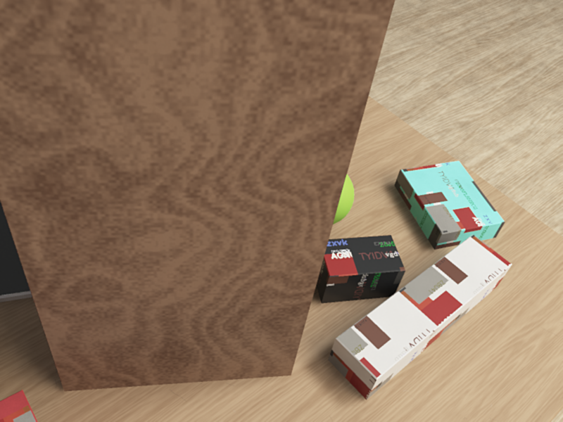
Depth to the box at (447, 204), please. 59.8 cm
Give the depth of the spot at pixel (188, 369) relative to the camera. 44.4 cm
Depth order question: does the spot at pixel (281, 305) come after the spot at pixel (493, 106) going away from the camera? Return a boolean. false
How far does the spot at pixel (46, 321) lie from the point of view of this shot? 37.3 cm
Compute the depth of the spot at pixel (3, 241) in camera coordinates. 52.1 cm
Tell me how far into the scene the spot at pixel (278, 120) sits, measured from the camera. 27.7 cm
Say how far the spot at pixel (3, 241) is from the box at (447, 204). 42.8 cm
